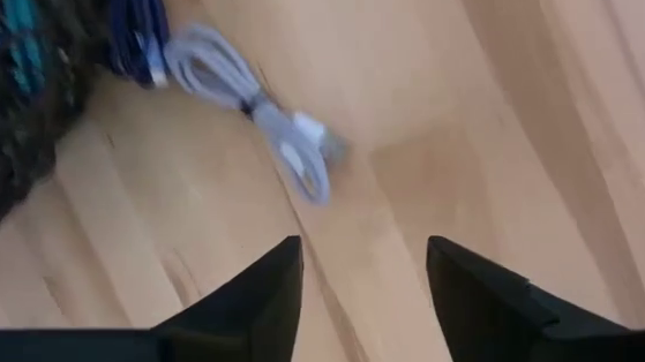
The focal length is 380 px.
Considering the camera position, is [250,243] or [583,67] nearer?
[583,67]

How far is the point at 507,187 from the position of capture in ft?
0.560

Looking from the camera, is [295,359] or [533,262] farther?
[295,359]

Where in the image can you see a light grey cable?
(261, 112)

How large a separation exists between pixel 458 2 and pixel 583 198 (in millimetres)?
104

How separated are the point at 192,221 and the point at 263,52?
0.335 ft

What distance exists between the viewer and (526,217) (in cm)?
17.1

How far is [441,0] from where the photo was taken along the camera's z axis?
0.538 feet

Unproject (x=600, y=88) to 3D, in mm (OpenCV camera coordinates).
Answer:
(118, -40, 155)

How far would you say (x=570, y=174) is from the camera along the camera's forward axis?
163 mm

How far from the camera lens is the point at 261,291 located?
0.231 feet

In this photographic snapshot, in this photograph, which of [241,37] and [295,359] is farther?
[295,359]

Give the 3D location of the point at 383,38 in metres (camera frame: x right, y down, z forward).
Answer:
(0.028, -0.066, 0.173)

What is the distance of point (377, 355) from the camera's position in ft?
0.662

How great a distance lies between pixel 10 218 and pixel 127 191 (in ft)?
0.308

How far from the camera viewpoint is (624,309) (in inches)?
6.59

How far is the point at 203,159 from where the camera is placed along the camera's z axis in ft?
0.676

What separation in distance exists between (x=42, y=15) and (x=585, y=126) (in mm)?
224
